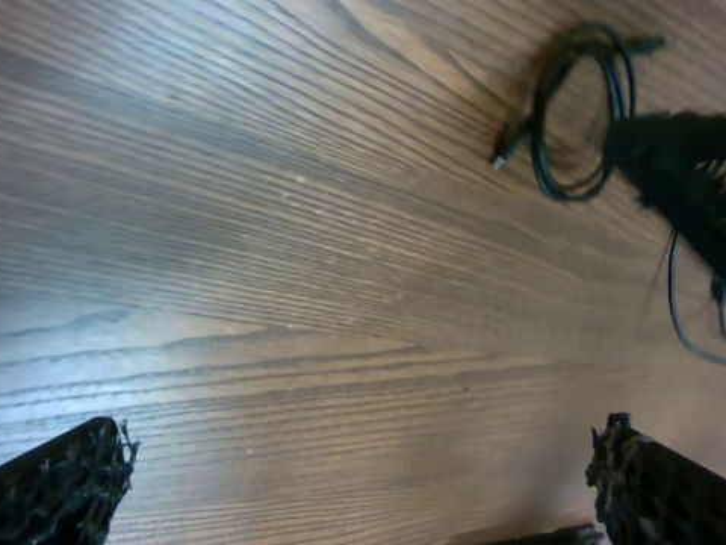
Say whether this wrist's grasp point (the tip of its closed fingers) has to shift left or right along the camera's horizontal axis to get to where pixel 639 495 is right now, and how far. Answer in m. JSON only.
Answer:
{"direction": "right", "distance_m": 0.047}

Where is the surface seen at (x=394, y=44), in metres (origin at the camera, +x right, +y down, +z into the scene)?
(0.015, -0.108, 0.232)

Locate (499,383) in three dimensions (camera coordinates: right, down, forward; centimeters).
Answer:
(10.6, 8.6, 37.9)

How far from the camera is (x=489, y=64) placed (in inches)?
10.26

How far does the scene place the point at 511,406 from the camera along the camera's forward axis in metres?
0.40

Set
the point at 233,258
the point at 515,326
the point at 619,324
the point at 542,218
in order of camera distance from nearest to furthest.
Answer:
1. the point at 233,258
2. the point at 542,218
3. the point at 515,326
4. the point at 619,324

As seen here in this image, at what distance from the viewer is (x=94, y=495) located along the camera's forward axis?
0.283 ft

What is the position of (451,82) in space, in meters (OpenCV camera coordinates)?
(0.046, -0.099, 0.254)

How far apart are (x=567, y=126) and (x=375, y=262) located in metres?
0.15

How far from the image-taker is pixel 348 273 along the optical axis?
10.69 inches

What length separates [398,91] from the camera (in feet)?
0.80

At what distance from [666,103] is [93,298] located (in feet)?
1.24

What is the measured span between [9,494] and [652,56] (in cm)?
38.6

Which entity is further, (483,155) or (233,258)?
(483,155)

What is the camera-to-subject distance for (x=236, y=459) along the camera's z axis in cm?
28.7

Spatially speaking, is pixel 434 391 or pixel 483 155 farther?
pixel 434 391

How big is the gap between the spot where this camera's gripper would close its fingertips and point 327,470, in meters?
0.25

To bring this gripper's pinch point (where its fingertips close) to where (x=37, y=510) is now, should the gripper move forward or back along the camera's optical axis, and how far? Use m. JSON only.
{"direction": "back", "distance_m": 0.023}

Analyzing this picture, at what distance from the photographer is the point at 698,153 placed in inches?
7.02

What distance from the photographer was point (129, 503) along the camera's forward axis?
263 mm

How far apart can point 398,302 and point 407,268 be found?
2.2 cm

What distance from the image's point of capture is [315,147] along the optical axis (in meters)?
0.23

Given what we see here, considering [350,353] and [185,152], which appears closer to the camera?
[185,152]

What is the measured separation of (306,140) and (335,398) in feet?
0.52

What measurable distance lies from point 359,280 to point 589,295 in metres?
0.21

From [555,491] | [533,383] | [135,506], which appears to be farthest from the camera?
[555,491]

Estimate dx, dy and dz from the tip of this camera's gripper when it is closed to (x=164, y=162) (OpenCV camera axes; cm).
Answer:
(-8.3, -8.0, 11.0)
